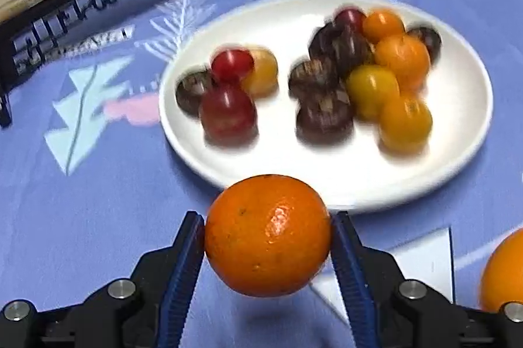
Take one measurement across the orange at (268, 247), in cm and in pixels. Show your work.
True span ≈ 4.2 cm
Opposite edges: (268, 174), (268, 297)
Span in the image = 297 - 174 = 123 px
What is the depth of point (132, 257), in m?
0.209
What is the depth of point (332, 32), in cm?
28.6
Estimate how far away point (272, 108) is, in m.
0.278
